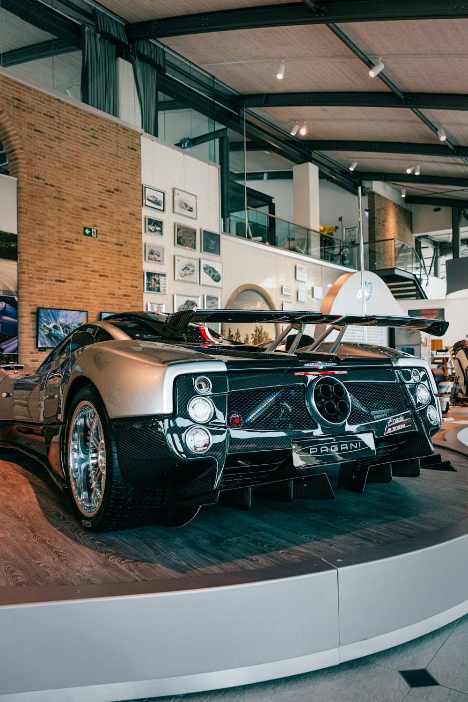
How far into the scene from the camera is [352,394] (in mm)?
2076

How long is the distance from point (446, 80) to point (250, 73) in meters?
3.92

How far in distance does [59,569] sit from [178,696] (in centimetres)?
52

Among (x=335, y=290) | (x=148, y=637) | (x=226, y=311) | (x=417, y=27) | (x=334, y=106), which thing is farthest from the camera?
(x=334, y=106)

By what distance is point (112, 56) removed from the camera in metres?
9.04

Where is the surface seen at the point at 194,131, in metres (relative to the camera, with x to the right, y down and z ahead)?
(-0.80, -4.43, 10.64)

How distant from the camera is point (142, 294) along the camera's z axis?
9023 millimetres

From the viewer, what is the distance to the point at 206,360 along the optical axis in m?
1.77

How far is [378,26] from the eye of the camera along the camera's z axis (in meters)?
8.43

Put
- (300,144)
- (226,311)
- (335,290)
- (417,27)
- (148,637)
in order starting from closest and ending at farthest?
(148,637)
(226,311)
(335,290)
(417,27)
(300,144)

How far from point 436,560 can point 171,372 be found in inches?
40.4

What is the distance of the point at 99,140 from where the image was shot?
844 cm

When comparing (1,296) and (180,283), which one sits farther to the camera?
(180,283)

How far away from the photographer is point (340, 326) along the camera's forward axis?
2428 mm

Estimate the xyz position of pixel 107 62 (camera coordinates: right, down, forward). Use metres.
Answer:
(-2.14, -4.89, 8.94)

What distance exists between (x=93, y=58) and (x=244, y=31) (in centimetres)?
268

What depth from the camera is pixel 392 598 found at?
1.57 m

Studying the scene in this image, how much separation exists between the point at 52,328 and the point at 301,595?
263 inches

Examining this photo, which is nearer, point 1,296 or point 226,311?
point 226,311

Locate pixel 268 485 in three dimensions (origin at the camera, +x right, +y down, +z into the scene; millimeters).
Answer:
(125, 486, 1912)

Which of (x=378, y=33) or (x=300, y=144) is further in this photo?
(x=300, y=144)

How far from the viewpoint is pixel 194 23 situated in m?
8.85

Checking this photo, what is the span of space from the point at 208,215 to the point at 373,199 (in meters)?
8.96
